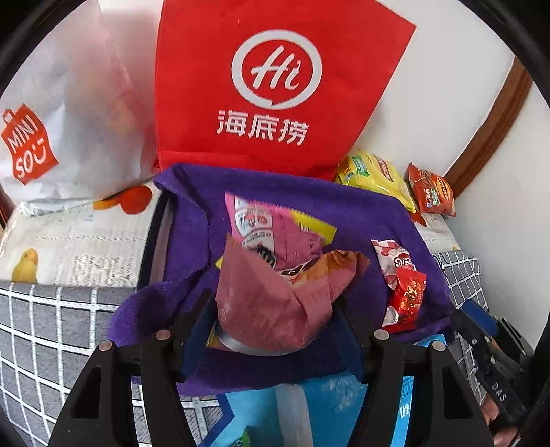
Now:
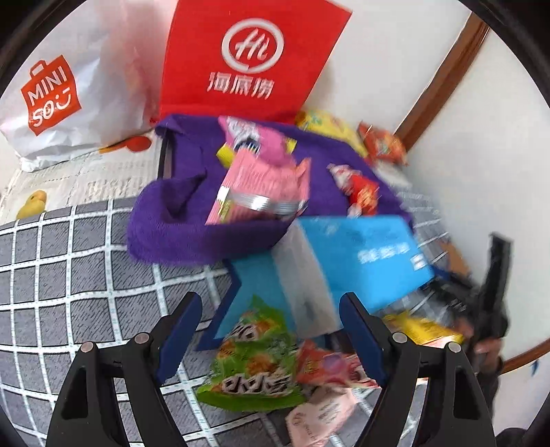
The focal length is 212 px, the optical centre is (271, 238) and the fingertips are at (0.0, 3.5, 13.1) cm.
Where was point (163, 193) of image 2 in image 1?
[144, 308]
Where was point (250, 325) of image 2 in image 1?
out of view
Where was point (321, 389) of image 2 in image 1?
out of view
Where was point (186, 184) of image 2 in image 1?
[178, 288]
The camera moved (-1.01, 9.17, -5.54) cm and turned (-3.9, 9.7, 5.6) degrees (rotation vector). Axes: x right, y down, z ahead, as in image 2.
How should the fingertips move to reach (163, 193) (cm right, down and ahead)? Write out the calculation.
Same point in image 1: (144, 308)
Lens distortion: too large to triangulate
Estimated depth ~ 15.6 cm
Right of the camera ~ -8.9 cm
Down from the camera ~ -3.7 cm
From the fingertips = (right, down, depth) - fingertips = (-8.9, -3.7, 15.6) - (0.0, 3.5, 13.1) = (-8.9, -7.2, 2.5) cm
If I closed now, would that point be between the fingertips? no
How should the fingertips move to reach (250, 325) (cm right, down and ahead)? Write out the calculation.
Same point in image 1: out of view, so can't triangulate
Estimated depth ~ 11.6 cm
Right of the camera ~ -1.2 cm
Down from the camera ~ 5.0 cm
From the fingertips = (right, down, depth) - fingertips = (-1.2, 5.0, 11.6) - (0.0, 3.5, 13.1) = (-1.2, 1.5, -1.5) cm
If I closed now, would that point be between the fingertips? maybe
